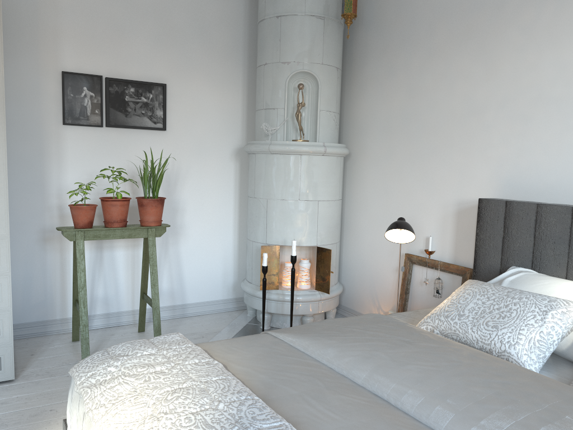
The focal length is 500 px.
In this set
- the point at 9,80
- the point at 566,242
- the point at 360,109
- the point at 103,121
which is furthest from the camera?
the point at 360,109

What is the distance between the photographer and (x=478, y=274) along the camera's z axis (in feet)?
8.67

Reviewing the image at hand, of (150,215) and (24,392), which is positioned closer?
(24,392)

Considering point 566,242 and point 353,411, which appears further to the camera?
point 566,242

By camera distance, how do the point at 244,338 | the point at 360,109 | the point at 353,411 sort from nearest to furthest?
the point at 353,411, the point at 244,338, the point at 360,109

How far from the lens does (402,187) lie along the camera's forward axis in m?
3.34

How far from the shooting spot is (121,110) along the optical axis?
11.3 ft

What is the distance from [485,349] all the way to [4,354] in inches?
92.3

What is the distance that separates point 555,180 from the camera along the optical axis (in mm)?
2431

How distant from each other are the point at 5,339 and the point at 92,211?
0.82 m

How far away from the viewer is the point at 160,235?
318 cm

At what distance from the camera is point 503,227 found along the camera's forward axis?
2.51 metres

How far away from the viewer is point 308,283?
11.6 feet

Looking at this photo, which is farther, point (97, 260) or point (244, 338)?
point (97, 260)

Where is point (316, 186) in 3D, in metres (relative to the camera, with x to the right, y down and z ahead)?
(0.21, -0.26, 3.41)

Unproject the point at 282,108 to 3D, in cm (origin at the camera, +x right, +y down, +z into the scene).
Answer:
(-3, -79, 340)

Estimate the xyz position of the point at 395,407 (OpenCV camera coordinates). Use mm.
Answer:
(299, 504, 1361)

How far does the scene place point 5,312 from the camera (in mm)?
2570

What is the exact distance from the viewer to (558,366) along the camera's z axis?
1.72 meters

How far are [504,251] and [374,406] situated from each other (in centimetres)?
149

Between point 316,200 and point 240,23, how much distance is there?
1.54 metres

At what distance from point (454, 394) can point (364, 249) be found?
242 cm

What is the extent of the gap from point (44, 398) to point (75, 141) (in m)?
1.67
